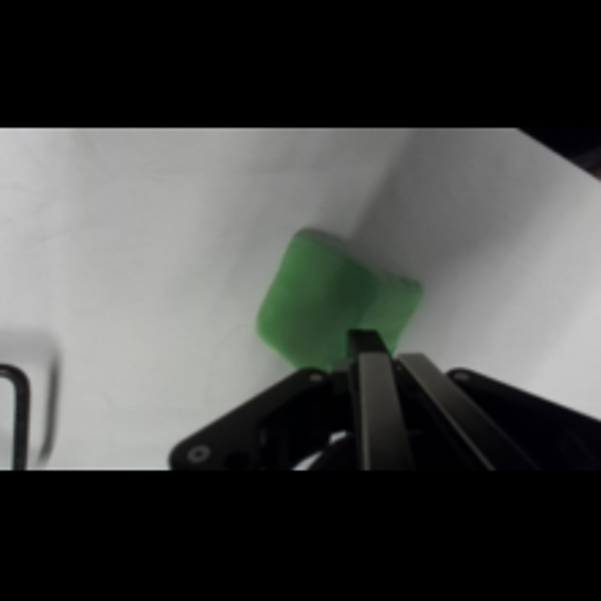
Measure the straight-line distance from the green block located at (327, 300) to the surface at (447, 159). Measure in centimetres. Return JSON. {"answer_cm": 12.3}
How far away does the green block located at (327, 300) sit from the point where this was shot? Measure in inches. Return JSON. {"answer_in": 7.7}
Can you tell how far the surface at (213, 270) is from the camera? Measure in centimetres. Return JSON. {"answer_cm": 22.5}
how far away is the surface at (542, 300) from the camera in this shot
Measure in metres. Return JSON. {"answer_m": 0.240}
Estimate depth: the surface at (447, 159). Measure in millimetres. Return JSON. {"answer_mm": 215}
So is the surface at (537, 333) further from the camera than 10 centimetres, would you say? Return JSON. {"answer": true}
